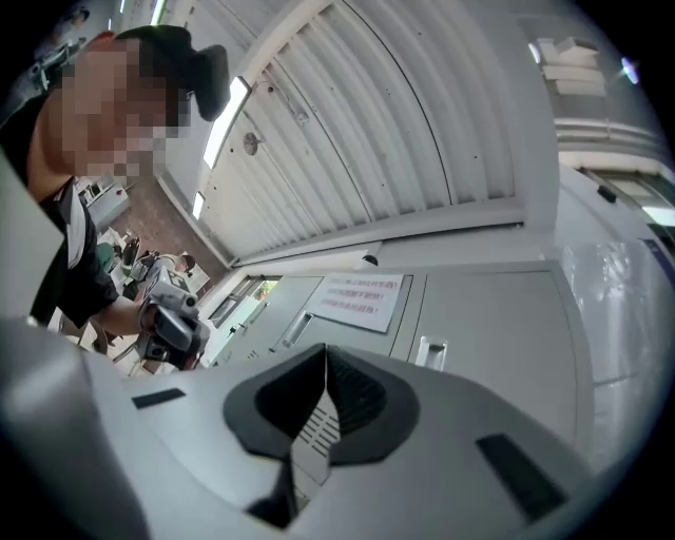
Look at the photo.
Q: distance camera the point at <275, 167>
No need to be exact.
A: Its depth is about 155 centimetres.
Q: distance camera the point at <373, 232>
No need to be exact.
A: Its depth is about 139 centimetres.
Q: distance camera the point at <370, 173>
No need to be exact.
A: Its depth is about 120 centimetres.
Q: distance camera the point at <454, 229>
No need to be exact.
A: Its depth is about 102 centimetres.
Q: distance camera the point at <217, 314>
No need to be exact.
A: Its depth is about 310 centimetres.
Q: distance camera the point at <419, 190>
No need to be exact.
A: Its depth is about 110 centimetres.
